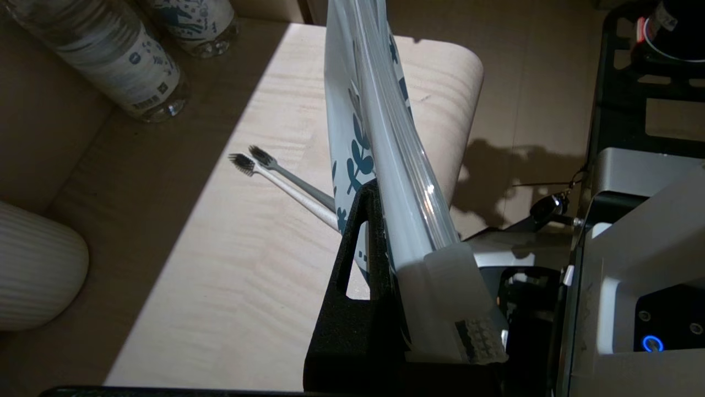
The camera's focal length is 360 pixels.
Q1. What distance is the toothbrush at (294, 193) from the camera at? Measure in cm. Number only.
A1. 30.6

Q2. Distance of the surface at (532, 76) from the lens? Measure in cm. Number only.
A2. 122.3

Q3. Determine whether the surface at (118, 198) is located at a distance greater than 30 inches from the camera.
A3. nope

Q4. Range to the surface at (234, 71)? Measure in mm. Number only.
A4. 379

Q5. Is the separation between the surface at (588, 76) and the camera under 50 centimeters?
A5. nope

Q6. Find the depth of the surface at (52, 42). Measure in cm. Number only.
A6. 26.6

